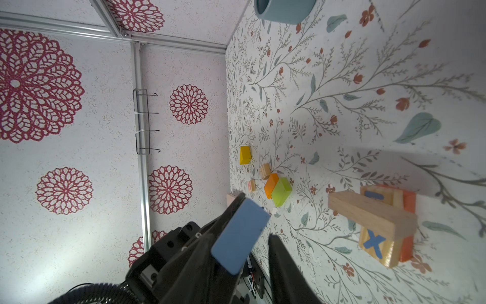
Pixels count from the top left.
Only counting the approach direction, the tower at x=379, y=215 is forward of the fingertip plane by 32 mm.
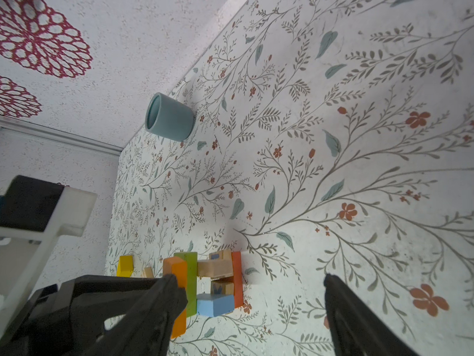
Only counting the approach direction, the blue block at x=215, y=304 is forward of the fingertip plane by 64 mm.
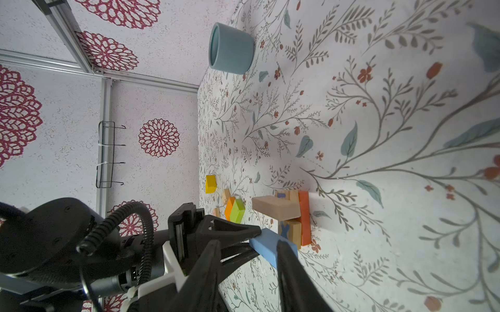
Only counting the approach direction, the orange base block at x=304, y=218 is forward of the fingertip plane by 94 mm.
